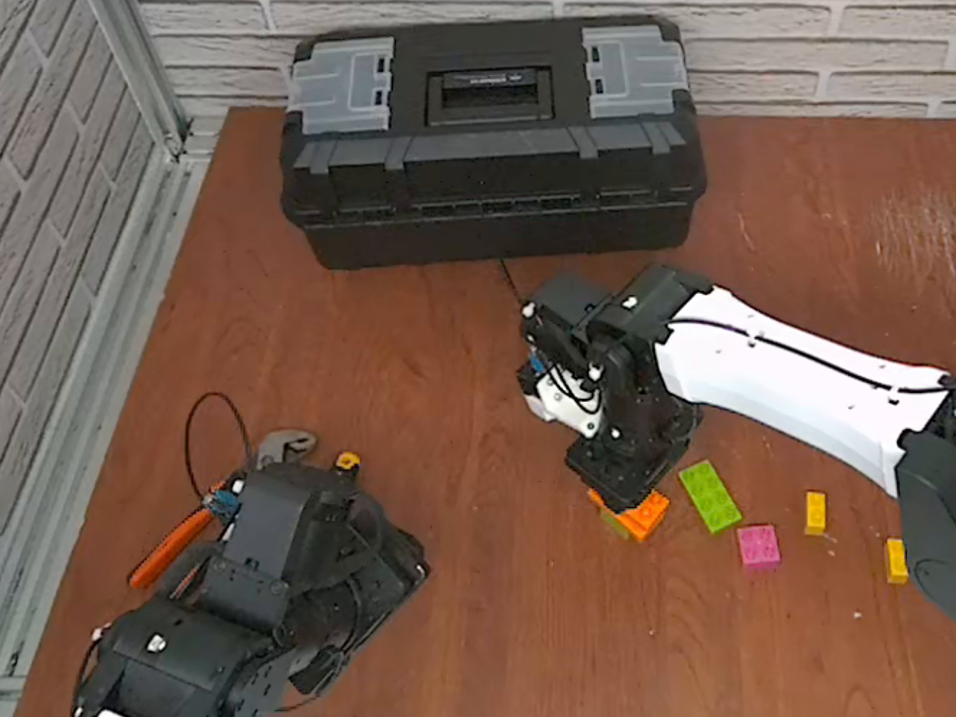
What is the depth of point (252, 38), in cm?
117.4
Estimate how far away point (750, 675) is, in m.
0.845
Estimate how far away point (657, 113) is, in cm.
99.9
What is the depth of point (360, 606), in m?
0.693
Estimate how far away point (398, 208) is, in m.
1.007
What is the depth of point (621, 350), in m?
0.678
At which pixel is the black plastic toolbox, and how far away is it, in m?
(477, 146), 0.979 m
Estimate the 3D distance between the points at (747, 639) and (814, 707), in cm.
7.2
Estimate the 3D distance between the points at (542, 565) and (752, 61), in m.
0.608
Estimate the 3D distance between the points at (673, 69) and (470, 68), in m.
0.204
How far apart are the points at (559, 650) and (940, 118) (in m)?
0.767
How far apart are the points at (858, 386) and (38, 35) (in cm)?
84.0
